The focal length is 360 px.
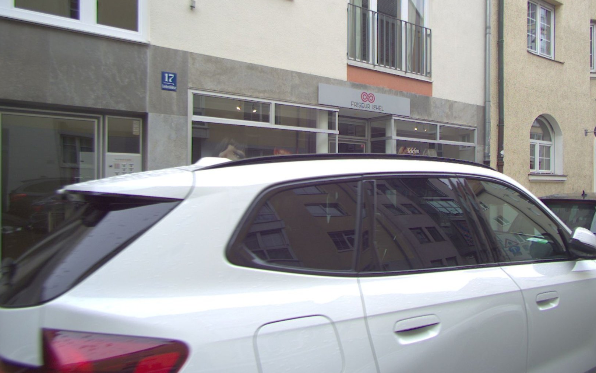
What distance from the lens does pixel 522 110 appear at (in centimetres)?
926

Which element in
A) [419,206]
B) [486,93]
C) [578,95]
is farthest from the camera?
[578,95]

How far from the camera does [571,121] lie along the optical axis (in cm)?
1052

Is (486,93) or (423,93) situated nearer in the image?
(423,93)

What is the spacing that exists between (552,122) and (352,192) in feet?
37.6

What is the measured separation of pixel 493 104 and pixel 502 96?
0.43 meters

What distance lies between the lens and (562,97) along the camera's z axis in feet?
33.8

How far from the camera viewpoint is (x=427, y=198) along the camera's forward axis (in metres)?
1.68

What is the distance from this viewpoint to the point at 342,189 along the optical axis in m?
1.47

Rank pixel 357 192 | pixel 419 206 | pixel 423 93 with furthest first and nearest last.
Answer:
pixel 423 93, pixel 419 206, pixel 357 192

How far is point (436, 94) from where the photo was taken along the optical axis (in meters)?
7.71

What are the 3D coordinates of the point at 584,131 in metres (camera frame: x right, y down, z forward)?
(9.19, -1.68, 10.96)

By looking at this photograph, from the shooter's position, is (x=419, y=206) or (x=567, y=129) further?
(x=567, y=129)

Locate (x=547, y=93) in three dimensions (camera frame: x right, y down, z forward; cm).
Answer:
(716, -251, 985)

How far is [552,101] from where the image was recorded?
10.0 meters

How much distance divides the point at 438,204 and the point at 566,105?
11644mm

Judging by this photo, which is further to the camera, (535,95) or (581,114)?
(581,114)

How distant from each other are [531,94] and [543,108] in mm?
676

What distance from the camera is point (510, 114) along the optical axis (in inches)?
356

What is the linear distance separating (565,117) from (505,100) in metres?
3.08

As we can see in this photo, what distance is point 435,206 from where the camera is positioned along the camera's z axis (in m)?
1.69

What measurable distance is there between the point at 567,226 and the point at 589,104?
39.7 ft

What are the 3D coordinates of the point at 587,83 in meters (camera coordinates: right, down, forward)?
(9.30, -3.11, 10.95)
